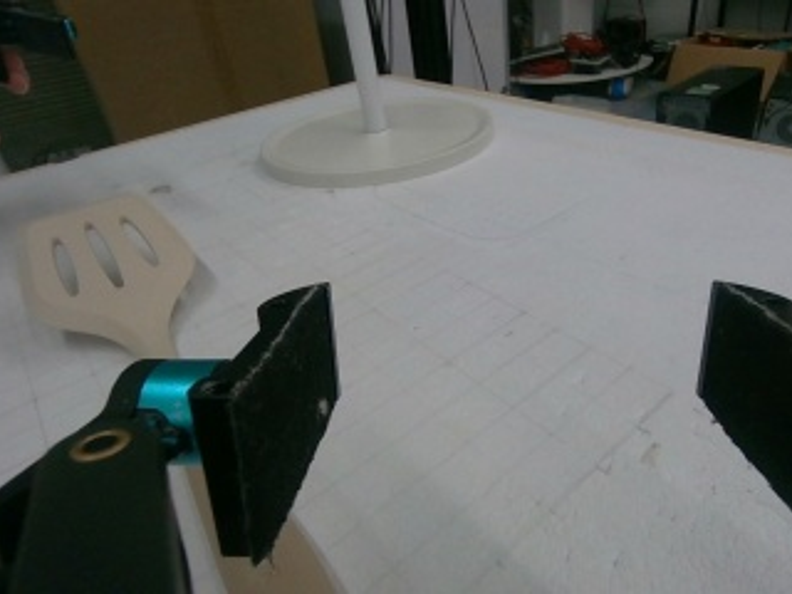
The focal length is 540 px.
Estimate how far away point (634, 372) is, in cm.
21.7
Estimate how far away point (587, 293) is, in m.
0.265
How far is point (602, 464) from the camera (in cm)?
18.2
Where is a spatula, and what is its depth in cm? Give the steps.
Location: (110, 278)
Edge pixels: (22, 251), (182, 286)
Size in pixels = √((182 - 22)² + (286 - 251)²) = 164 px
Real size ≈ 8.7 cm
Depth = focal length × real size / size in pixels = 540 × 8.7 / 164 = 28.6 cm
